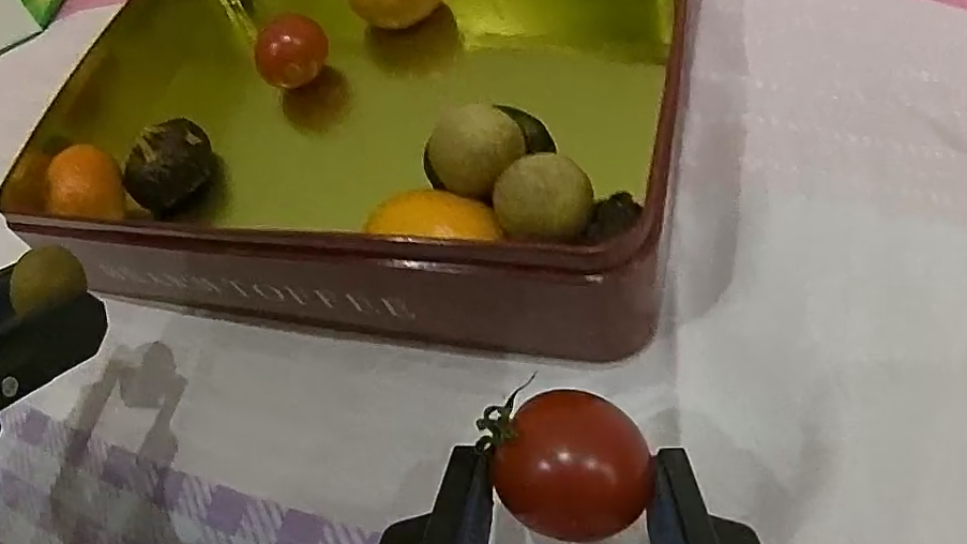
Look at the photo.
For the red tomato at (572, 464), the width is 1.1 inches.
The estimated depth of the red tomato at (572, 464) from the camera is 4.2 inches.
